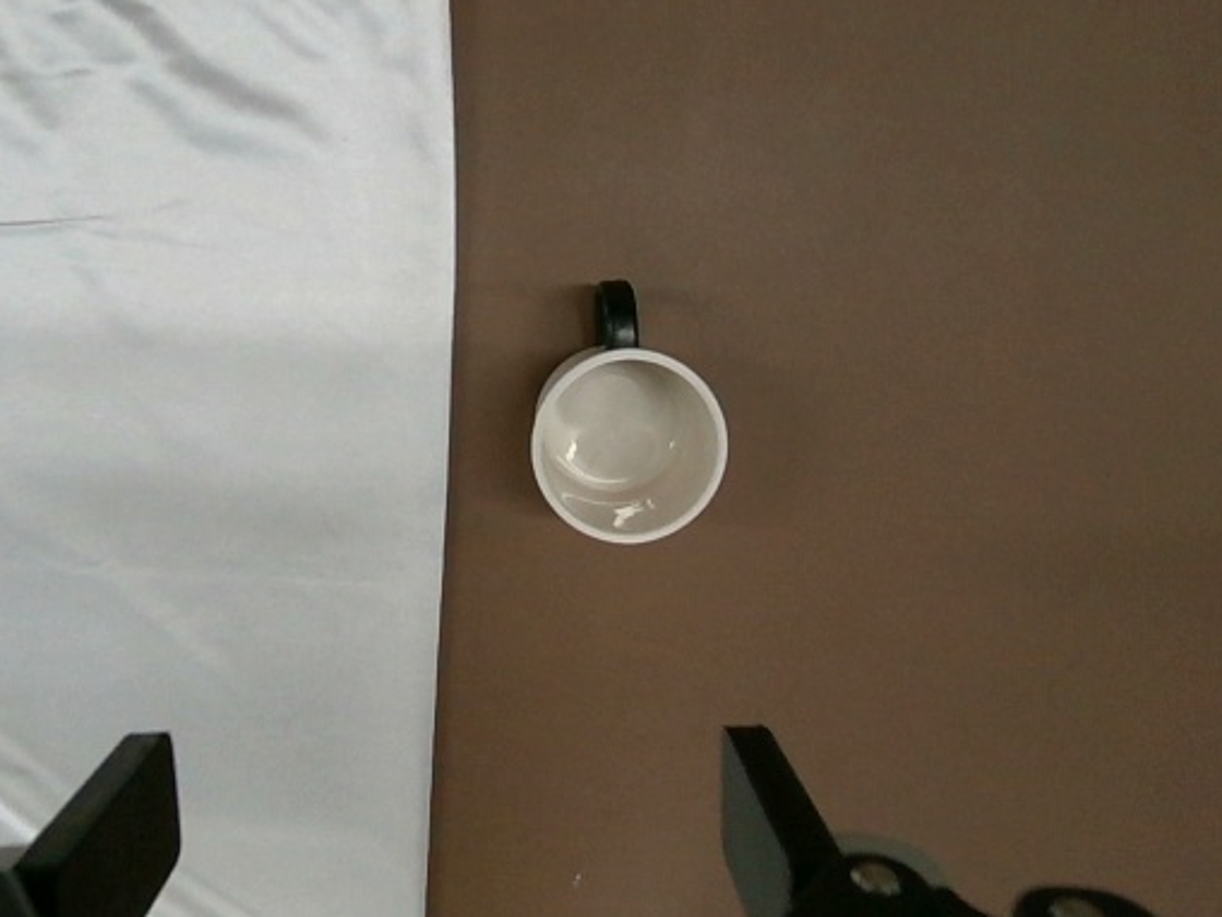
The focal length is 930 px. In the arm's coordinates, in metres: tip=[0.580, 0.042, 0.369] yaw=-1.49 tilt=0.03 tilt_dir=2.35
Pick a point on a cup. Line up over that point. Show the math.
Cup: pixel (632, 442)
Going straight down, the gripper lands at: (500, 422)
Gap right in the picture ≈ 0.075 m
Gap up in the picture ≈ -0.011 m
Picture right, in the arm's axes = (cos(yaw), sin(yaw)) = (cos(-1.49), sin(-1.49)) = (0.081, -0.997)
Picture up, in the arm's axes = (-sin(yaw), cos(yaw)) = (0.997, 0.081)
Move = gap right * picture right + gap up * picture up = 0.075 * (0.081, -0.997) + (-0.011) * (0.997, 0.081) = (-0.005, -0.076) m
Target = tip + move = (0.580, 0.042) + (-0.005, -0.076) = (0.575, -0.034) m
Length of the move = sqrt((-0.005)^2 + (-0.076)^2) = 0.076 m
Lined up before the move (within 0.02 m)? 0.076 >= 0.02, so no
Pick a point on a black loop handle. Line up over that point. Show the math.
Black loop handle: pixel (615, 315)
Going straight down, the gripper lands at: (500, 422)
Gap right in the picture ≈ 0.061 m
Gap up in the picture ≈ 0.062 m
Picture right, in the arm's axes = (cos(yaw), sin(yaw)) = (cos(-1.49), sin(-1.49)) = (0.081, -0.997)
Picture up, in the arm's axes = (-sin(yaw), cos(yaw)) = (0.997, 0.081)
Move = gap right * picture right + gap up * picture up = 0.061 * (0.081, -0.997) + 0.062 * (0.997, 0.081) = (0.067, -0.056) m
Target = tip + move = (0.580, 0.042) + (0.067, -0.056) = (0.647, -0.014) m
Length of the move = sqrt(0.067^2 + (-0.056)^2) = 0.087 m
Lined up before the move (within 0.02 m)? 0.087 >= 0.02, so no
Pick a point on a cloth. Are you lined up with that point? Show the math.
Cloth: pixel (99, 171)
Going straight down, the gripper lands at: (500, 422)
Gap right in the picture ≈ -0.219 m
Gap up in the picture ≈ 0.143 m
Picture right, in the arm's axes = (cos(yaw), sin(yaw)) = (cos(-1.49), sin(-1.49)) = (0.081, -0.997)
Picture up, in the arm's axes = (-sin(yaw), cos(yaw)) = (0.997, 0.081)
Move = gap right * picture right + gap up * picture up = -0.219 * (0.081, -0.997) + 0.143 * (0.997, 0.081) = (0.125, 0.230) m
Target = tip + move = (0.580, 0.042) + (0.125, 0.230) = (0.705, 0.272) m
Length of the move = sqrt(0.125^2 + 0.230^2) = 0.262 m
Lined up (within 0.02 m)? 0.262 >= 0.02, so no
